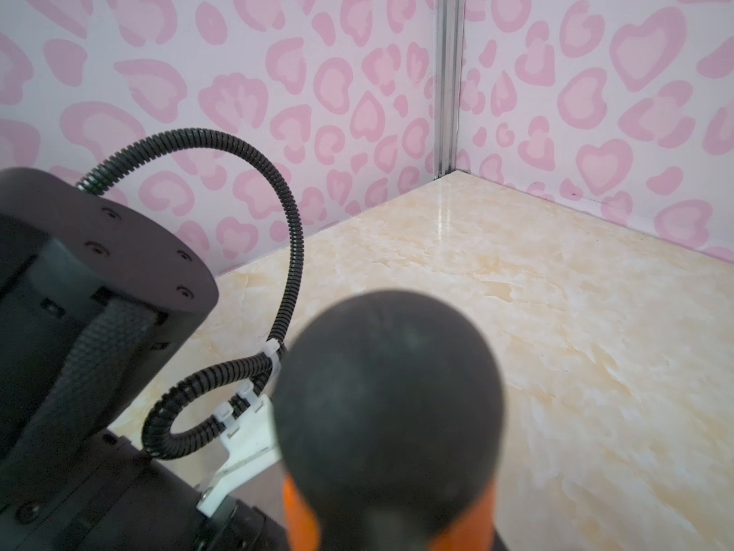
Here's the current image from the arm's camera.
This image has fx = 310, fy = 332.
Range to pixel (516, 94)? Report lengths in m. It's 0.494m away.
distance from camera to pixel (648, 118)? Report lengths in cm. I'd estimate 36.6cm.
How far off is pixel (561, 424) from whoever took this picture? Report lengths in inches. It's roughly 8.8in from the lens.
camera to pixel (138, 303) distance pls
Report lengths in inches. The depth is 3.7in.
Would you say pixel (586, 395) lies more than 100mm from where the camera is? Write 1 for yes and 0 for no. 1
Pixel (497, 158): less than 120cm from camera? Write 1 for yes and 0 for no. 1
